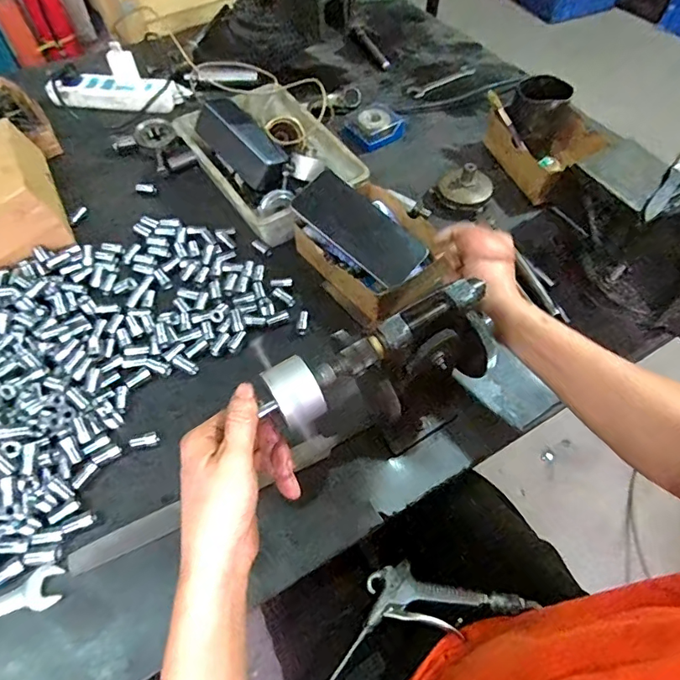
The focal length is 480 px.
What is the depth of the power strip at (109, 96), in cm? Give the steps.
Edges: (45, 85), (190, 96)
Actual size across the view ≈ 23.9 cm
Apparent size = sqrt((190 - 45)^2 + (96 - 85)^2) = 145 px
Distance = focal length * actual size / apparent size = 480 * 23.9 / 145 = 79.1 cm
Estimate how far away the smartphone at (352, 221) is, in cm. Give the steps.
Edges: (305, 186), (414, 273)
Actual size across the view ≈ 16.9 cm
Apparent size = sqrt((414 - 305)^2 + (273 - 186)^2) = 139 px
Distance = focal length * actual size / apparent size = 480 * 16.9 / 139 = 58.4 cm
